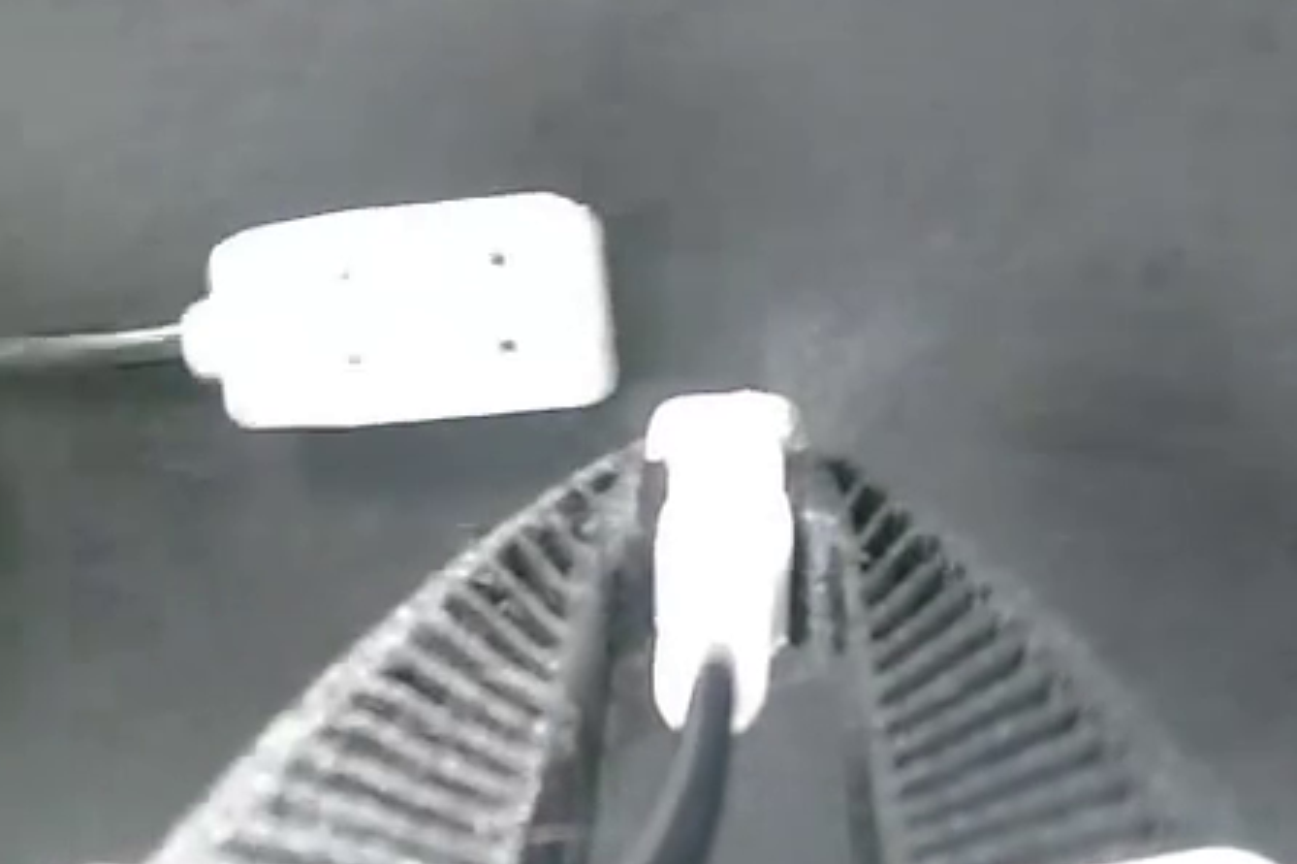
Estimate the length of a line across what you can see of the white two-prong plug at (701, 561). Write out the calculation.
Real span ≈ 1.2 cm
Edges: (652, 561), (792, 561)
Span in the image = 792 - 652 = 140 px
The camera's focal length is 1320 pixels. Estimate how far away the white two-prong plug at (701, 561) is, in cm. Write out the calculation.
Distance from the camera = focal length · real span / span in the image = 1320 · 1.2 / 140 = 11.3 cm
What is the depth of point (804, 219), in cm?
19.9
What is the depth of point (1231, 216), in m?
0.194
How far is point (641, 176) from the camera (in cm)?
20.1
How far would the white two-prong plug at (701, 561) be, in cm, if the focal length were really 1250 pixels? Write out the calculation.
Distance from the camera = focal length · real span / span in the image = 1250 · 1.2 / 140 = 10.7 cm
